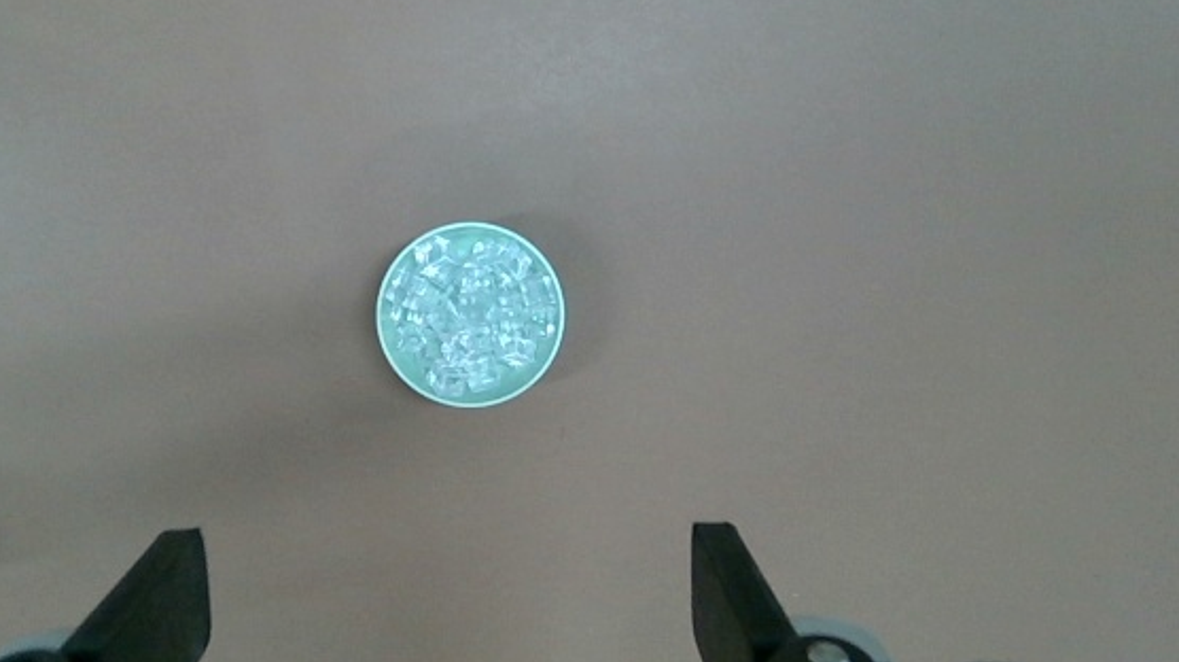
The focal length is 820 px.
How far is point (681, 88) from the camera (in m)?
0.627
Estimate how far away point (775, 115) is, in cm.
63.1
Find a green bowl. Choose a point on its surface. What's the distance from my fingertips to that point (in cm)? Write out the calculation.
Where the fingertips would meet: pixel (451, 540), depth ≈ 16.4 cm
Green bowl: pixel (469, 295), depth ≈ 60.4 cm
Ahead = object depth - fingertip depth = 60.4 - 16.4 = 44.0 cm
Right of the fingertips ≈ -1.5 cm
Down from the fingertips ≈ -1.9 cm
Straight-line distance = sqrt(ahead^2 + right^2 + down^2) = sqrt(44.0^2 + (-1.5)^2 + (-1.9)^2) = 44.1 cm
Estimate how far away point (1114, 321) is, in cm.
65.8
